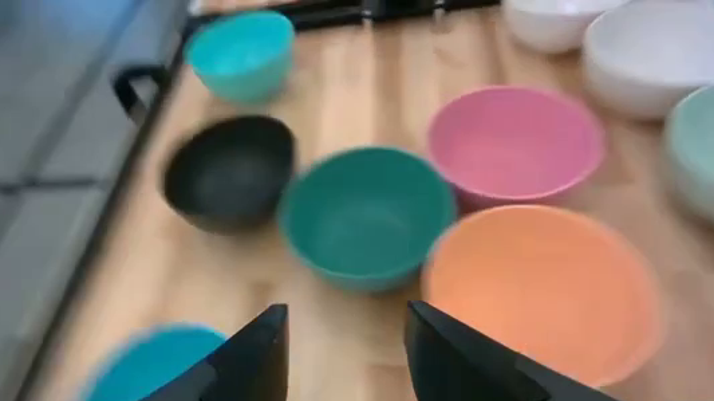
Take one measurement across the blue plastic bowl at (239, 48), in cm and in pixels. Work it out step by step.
True size ≈ 15.2 cm
Edge pixels: (186, 56), (291, 56)
Size in the image = 291 − 186 = 105 px
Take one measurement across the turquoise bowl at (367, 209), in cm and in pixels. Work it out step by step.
True size ≈ 14.5 cm
Edge pixels: (313, 269), (422, 160)
Size in the image = √((422 − 313)² + (269 − 160)²) = 154 px
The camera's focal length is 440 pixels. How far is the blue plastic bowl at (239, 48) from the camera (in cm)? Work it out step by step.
Distance from the camera = focal length × true size ÷ size in the image = 440 × 15.2 ÷ 105 = 63.7 cm
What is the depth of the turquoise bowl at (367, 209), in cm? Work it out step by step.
Distance from the camera = focal length × true size ÷ size in the image = 440 × 14.5 ÷ 154 = 41.4 cm
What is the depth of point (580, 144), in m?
0.406
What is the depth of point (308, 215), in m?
0.430
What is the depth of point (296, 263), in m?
0.451
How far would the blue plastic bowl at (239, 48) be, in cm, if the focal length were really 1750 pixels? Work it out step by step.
Distance from the camera = focal length × true size ÷ size in the image = 1750 × 15.2 ÷ 105 = 253.3 cm
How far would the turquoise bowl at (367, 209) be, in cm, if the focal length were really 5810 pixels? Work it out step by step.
Distance from the camera = focal length × true size ÷ size in the image = 5810 × 14.5 ÷ 154 = 547.0 cm
